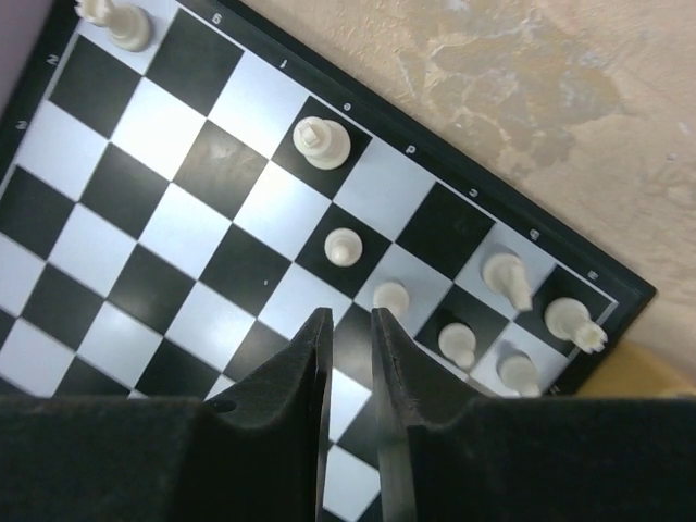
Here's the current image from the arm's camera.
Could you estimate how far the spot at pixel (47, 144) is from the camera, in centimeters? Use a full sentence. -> In this image, the depth of the spot at pixel (47, 144) is roughly 20.7 cm.
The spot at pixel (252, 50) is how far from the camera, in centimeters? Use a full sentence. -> The spot at pixel (252, 50) is at a depth of 19.4 cm.
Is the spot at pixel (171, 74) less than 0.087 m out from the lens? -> no
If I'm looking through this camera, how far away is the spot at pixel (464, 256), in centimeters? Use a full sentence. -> The range from the camera to the spot at pixel (464, 256) is 20.2 cm.
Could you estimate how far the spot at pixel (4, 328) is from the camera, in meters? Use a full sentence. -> The z-distance from the camera to the spot at pixel (4, 328) is 0.224 m.
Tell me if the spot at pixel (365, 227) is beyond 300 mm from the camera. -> no
